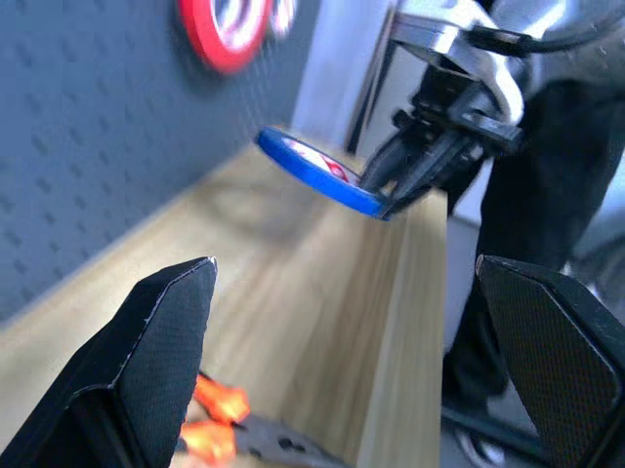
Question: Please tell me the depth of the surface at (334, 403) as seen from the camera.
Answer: 25.5 centimeters

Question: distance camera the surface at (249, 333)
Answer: 28.0 centimeters

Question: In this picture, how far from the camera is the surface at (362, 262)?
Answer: 37.7 centimeters

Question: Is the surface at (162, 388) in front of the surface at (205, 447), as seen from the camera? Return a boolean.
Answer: true

